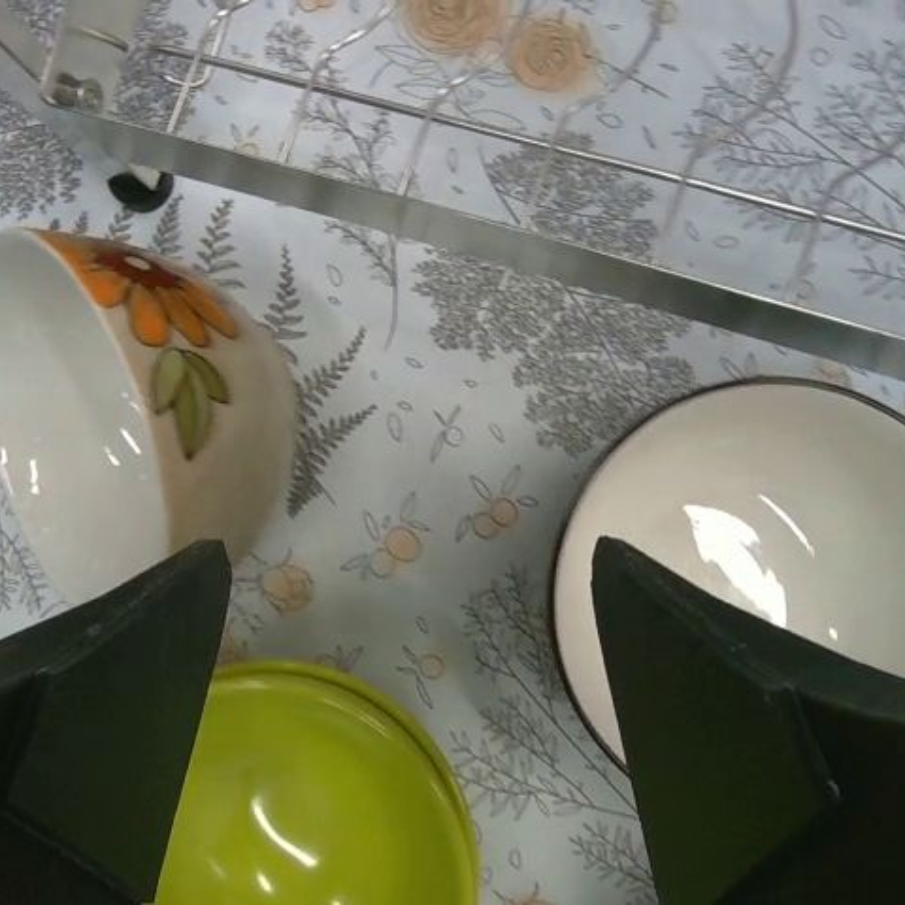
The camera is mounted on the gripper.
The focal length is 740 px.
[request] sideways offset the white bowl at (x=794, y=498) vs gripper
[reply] Right 11.5 centimetres.
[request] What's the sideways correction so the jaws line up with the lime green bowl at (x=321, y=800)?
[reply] Left 2.7 centimetres.
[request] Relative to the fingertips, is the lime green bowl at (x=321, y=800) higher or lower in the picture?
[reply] Lower.
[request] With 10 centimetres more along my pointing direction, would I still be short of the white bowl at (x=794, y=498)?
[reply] No.
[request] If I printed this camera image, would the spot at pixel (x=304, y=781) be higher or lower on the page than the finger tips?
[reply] Lower.
